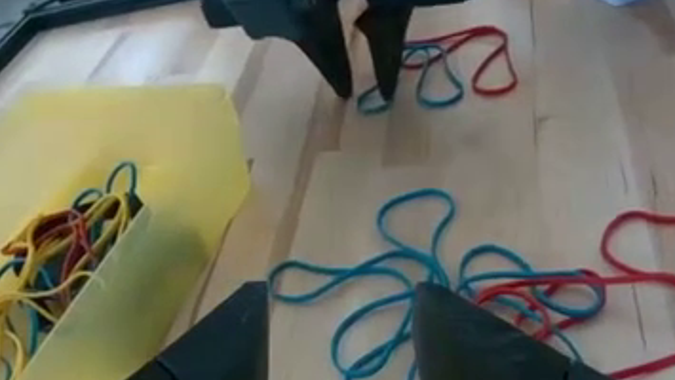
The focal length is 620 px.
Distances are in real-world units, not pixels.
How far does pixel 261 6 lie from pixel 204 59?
236mm

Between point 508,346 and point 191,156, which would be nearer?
point 508,346

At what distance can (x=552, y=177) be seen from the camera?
0.334m

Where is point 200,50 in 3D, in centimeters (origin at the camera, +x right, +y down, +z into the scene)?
(-12.6, -12.7, 55.6)

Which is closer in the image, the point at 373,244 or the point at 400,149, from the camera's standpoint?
the point at 373,244

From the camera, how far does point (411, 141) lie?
38.5 cm

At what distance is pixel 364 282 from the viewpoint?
0.313 metres

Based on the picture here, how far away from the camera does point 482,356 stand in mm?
78

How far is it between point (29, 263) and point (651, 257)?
0.324 meters

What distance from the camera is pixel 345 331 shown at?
0.963 ft

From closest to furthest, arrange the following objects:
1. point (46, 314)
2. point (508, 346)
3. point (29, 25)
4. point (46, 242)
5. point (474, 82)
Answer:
point (508, 346)
point (46, 314)
point (46, 242)
point (474, 82)
point (29, 25)

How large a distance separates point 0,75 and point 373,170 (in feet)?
1.585

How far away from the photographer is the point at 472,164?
35.6 centimetres

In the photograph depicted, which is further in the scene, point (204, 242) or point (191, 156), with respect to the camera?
point (204, 242)

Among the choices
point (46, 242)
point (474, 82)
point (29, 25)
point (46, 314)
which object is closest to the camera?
point (46, 314)

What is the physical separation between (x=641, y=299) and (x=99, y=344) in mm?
239

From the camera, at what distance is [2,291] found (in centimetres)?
34.8

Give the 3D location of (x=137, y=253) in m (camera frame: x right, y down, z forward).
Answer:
(-0.097, 0.031, 0.291)

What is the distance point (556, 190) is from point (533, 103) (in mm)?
78

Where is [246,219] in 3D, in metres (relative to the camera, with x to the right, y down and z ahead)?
(-0.056, 0.018, 0.369)

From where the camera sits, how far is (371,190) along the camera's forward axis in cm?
36.1

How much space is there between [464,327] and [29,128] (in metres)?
0.423

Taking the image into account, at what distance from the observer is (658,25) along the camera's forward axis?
41.0 centimetres
